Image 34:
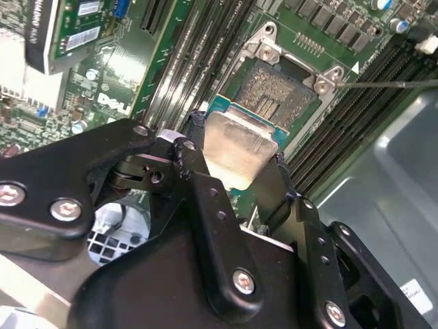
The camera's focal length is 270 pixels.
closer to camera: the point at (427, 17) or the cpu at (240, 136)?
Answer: the cpu at (240, 136)
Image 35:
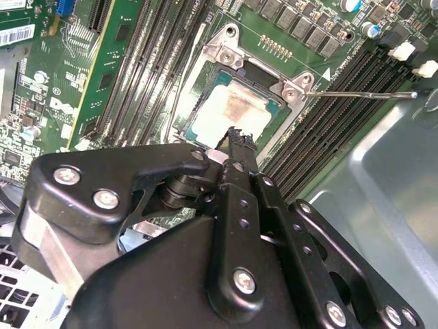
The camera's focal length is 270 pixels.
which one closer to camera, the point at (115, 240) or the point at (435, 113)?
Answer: the point at (115, 240)
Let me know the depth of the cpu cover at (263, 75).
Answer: approximately 17.0 centimetres
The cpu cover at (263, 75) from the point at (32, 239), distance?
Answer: approximately 14.7 centimetres
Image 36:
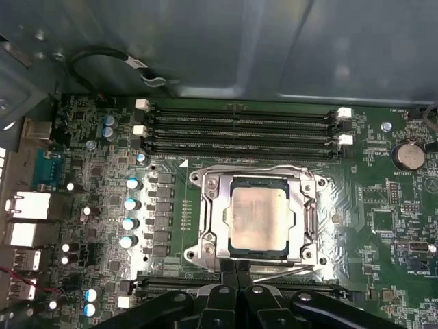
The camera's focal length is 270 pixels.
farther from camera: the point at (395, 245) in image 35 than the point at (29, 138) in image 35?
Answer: no
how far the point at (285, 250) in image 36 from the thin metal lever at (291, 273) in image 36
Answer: approximately 1.7 centimetres
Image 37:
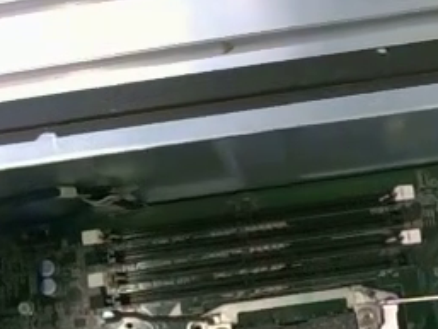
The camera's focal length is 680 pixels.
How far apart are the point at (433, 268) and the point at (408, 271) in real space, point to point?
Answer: approximately 1.3 centimetres
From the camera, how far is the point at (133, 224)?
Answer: approximately 33.5 centimetres
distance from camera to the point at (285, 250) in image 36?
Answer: approximately 18.9 centimetres
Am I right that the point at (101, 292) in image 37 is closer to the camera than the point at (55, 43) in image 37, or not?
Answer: yes
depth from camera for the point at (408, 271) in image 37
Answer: approximately 31.6 centimetres
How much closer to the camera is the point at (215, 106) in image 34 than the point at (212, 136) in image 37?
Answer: 5.0 centimetres
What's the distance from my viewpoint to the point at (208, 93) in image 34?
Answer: approximately 19.5 centimetres
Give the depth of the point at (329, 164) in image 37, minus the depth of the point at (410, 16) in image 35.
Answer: 15.2 centimetres
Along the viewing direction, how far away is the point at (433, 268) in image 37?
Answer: approximately 31.5 centimetres
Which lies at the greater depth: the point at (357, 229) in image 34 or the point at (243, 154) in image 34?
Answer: the point at (357, 229) in image 34
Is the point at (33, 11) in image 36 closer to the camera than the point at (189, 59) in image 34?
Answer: yes
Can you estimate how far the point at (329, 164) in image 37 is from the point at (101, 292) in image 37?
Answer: approximately 12.2 centimetres
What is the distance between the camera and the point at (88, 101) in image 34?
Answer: approximately 20.0 centimetres
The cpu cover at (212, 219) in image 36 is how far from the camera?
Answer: approximately 19.2 centimetres
